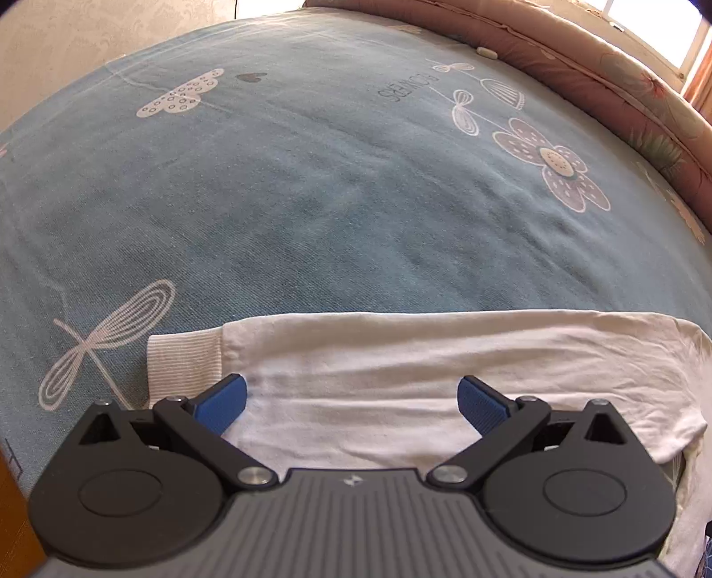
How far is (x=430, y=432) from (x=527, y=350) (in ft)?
0.27

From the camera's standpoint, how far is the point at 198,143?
24.8cm

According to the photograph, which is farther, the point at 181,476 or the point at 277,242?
the point at 277,242

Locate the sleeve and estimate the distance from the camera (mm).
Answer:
(400, 355), 173 mm

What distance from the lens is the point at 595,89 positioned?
49.4 cm

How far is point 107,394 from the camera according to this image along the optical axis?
14.1 centimetres

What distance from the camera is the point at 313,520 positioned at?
0.150 feet

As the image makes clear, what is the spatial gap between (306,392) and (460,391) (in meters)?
0.07

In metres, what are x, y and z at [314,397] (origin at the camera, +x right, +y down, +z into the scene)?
(-0.018, 0.048, 0.157)

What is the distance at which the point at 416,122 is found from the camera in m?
0.30

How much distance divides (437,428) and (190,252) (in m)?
0.18

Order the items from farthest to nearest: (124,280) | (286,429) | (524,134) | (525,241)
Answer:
(524,134) > (525,241) > (124,280) > (286,429)

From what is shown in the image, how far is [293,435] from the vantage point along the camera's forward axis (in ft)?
0.47

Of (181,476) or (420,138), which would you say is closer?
(181,476)

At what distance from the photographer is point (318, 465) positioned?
139 mm

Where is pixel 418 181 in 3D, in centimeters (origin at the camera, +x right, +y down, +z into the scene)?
(5.3, -9.5, 25.2)

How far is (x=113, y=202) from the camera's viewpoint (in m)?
0.20

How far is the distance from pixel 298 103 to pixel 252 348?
267 mm

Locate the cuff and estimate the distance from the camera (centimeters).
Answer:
(185, 362), 15.0 centimeters
